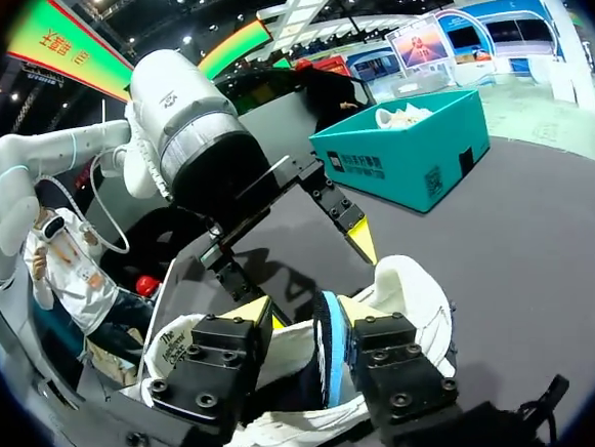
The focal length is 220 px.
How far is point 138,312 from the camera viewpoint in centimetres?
94.4

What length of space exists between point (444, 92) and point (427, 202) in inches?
12.50

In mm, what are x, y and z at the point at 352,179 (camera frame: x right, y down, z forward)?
(127, -100, 482)

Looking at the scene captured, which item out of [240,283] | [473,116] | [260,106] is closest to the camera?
[240,283]

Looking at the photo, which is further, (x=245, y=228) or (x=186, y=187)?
(x=245, y=228)

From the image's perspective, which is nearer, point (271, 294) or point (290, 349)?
point (290, 349)

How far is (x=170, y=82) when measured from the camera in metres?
0.166

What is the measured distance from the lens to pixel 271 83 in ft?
7.295

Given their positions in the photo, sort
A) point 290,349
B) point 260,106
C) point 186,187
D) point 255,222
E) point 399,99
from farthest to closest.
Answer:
point 260,106
point 399,99
point 255,222
point 290,349
point 186,187

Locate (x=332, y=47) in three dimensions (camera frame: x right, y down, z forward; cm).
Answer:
(94.0, -494.4, 458.8)

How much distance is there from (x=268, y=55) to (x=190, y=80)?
6.125 m

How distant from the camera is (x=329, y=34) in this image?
434.9 cm

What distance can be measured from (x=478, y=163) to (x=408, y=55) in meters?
6.297

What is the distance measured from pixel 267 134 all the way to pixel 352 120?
76.51 inches

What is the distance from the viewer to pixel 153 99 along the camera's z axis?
0.543 ft

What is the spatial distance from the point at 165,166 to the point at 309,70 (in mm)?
2823

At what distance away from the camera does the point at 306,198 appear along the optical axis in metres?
0.603

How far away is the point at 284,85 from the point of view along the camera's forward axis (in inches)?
88.76

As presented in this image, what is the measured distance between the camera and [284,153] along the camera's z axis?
248.7cm

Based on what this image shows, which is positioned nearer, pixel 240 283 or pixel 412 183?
pixel 240 283

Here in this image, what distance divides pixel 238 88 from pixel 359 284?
8.694 feet

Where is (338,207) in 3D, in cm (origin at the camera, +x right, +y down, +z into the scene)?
(3.3, -1.3, 17.4)

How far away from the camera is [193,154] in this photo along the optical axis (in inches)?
4.22
